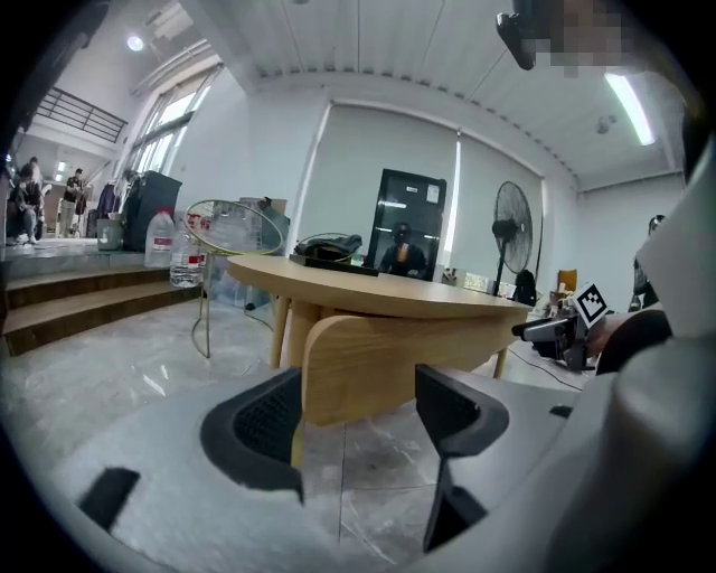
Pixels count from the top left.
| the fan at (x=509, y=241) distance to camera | 1.151 metres |
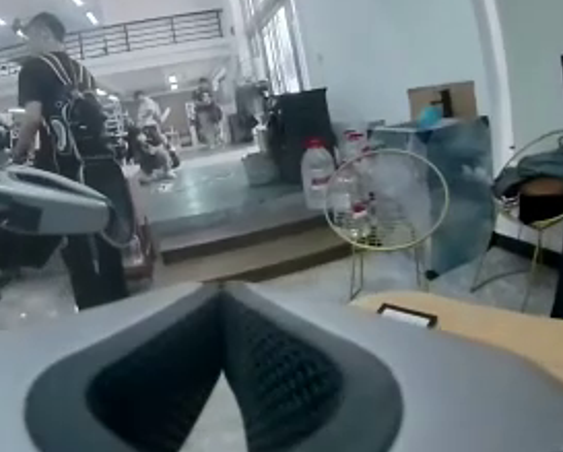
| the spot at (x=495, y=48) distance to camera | 1.467 metres |
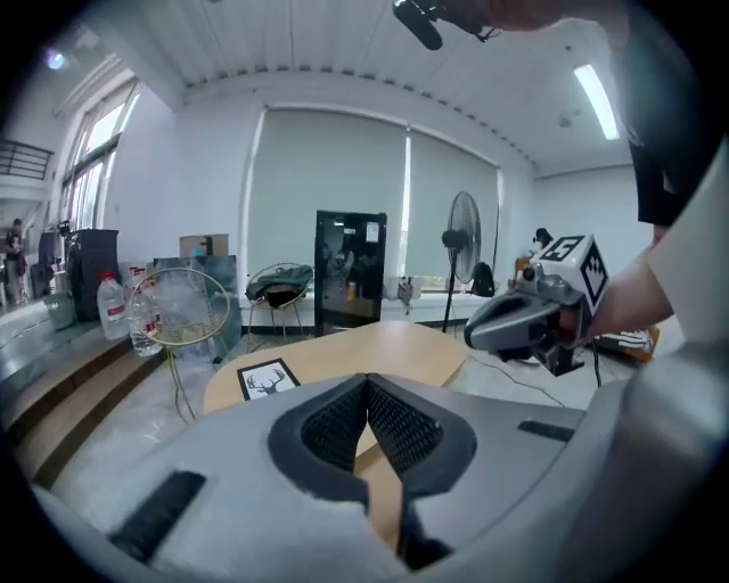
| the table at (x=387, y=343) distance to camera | 0.746 metres |
